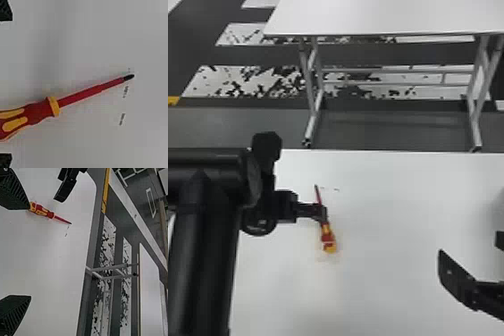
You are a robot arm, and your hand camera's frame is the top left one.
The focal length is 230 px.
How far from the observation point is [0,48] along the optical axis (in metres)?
0.253

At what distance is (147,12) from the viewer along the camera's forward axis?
278 millimetres

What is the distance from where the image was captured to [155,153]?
1.032ft

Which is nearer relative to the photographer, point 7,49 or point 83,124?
point 7,49

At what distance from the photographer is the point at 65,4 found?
0.847 ft

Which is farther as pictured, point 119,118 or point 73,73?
point 119,118

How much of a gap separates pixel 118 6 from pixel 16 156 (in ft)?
0.712

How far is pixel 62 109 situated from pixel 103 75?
6.5 centimetres

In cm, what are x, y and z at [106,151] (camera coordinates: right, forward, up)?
(3.0, 29.9, -9.0)

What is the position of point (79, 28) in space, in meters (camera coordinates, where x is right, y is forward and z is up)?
(-0.005, 0.266, 0.064)

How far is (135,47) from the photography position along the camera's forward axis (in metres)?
0.283

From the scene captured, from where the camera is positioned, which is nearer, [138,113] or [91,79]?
[91,79]

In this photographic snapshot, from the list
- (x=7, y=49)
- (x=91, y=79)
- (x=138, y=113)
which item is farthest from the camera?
(x=138, y=113)

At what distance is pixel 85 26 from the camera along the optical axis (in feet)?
0.875

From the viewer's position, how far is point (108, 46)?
276 millimetres

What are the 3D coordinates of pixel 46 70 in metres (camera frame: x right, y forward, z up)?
(-0.042, 0.266, 0.015)

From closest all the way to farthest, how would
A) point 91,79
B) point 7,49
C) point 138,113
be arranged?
point 7,49 → point 91,79 → point 138,113

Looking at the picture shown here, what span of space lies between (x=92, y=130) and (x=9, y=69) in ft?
0.408

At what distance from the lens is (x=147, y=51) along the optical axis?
286 millimetres

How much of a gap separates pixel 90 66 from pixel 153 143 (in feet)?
0.463

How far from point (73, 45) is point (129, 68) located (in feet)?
0.249

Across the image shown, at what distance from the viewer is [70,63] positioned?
27.0cm

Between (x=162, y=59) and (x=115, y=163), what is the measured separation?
0.500 feet
